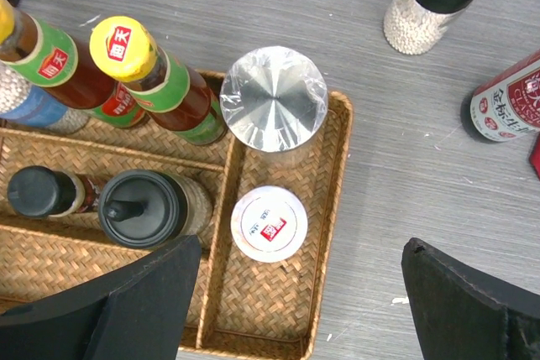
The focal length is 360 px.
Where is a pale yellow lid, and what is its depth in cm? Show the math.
Pixel: (122, 44)
Edge pixels: (109, 75), (137, 21)
Size in the image = sqrt((137 - 109)^2 + (75 - 21)^2) = 61 px
Physical size: about 3.3 cm
Depth = focal length * physical size / size in the image = 360 * 3.3 / 61 = 19.5 cm
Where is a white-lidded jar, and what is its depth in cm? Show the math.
Pixel: (268, 222)
Edge pixels: (269, 185), (269, 263)
Size in the image = 263 - 185 = 78 px
Physical size: about 6.1 cm
Depth = focal length * physical size / size in the image = 360 * 6.1 / 78 = 28.2 cm
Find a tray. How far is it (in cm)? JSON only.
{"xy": [23, 258], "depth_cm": 37.7}
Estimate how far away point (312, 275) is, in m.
0.384
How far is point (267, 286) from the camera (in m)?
0.384
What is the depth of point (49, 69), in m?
0.238
